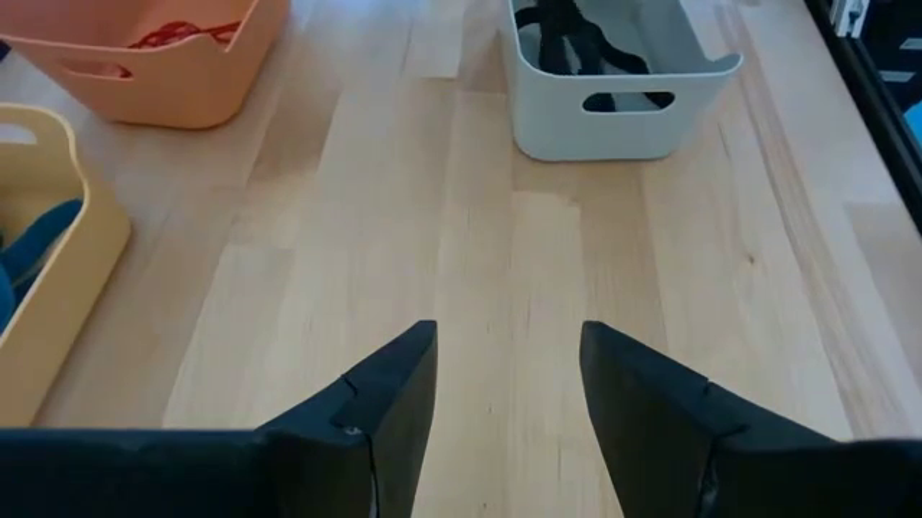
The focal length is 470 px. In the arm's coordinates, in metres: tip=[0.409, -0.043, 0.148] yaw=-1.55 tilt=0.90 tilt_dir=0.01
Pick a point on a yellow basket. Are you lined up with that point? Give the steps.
Yellow basket: at (46, 179)
Where the gripper would land if it went straight down: (481, 455)
Offset right in the image ≈ -0.274 m
Offset up in the image ≈ 0.157 m
Image right, in the arm's axes = (cos(yaw), sin(yaw)) = (cos(-1.55), sin(-1.55)) = (0.021, -1.000)
Image up, in the arm's axes = (-sin(yaw), cos(yaw)) = (1.000, 0.021)
Move = offset right · image right + offset up · image up = -0.274 · (0.021, -1.000) + 0.157 · (1.000, 0.021) = (0.151, 0.277) m
Goal = tip + move = (0.409, -0.043) + (0.151, 0.277) = (0.560, 0.234) m
Length of the move = √(0.151² + 0.277²) = 0.315 m
Lined up (within 0.02 m)? 0.315 ≥ 0.02, so no
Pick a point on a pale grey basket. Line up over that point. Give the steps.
Pale grey basket: at (562, 131)
Where the gripper would land if it went straight down: (481, 455)
Offset right in the image ≈ 0.057 m
Offset up in the image ≈ 0.200 m
Image right, in the arm's axes = (cos(yaw), sin(yaw)) = (cos(-1.55), sin(-1.55)) = (0.021, -1.000)
Image up, in the arm's axes = (-sin(yaw), cos(yaw)) = (1.000, 0.021)
Move = offset right · image right + offset up · image up = 0.057 · (0.021, -1.000) + 0.200 · (1.000, 0.021) = (0.201, -0.053) m
Goal = tip + move = (0.409, -0.043) + (0.201, -0.053) = (0.610, -0.096) m
Length of the move = √(0.201² + (-0.053)²) = 0.208 m
Already lined up (within 0.02 m)? 0.208 ≥ 0.02, so no
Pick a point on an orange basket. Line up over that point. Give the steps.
Orange basket: at (175, 85)
Where the gripper would land if it went straight down: (481, 455)
Offset right in the image ≈ -0.202 m
Offset up in the image ≈ 0.221 m
Image right, in the arm's axes = (cos(yaw), sin(yaw)) = (cos(-1.55), sin(-1.55)) = (0.021, -1.000)
Image up, in the arm's axes = (-sin(yaw), cos(yaw)) = (1.000, 0.021)
Move = offset right · image right + offset up · image up = -0.202 · (0.021, -1.000) + 0.221 · (1.000, 0.021) = (0.217, 0.207) m
Goal = tip + move = (0.409, -0.043) + (0.217, 0.207) = (0.626, 0.164) m
Length of the move = √(0.217² + 0.207²) = 0.300 m
Already lined up (within 0.02 m)? 0.300 ≥ 0.02, so no
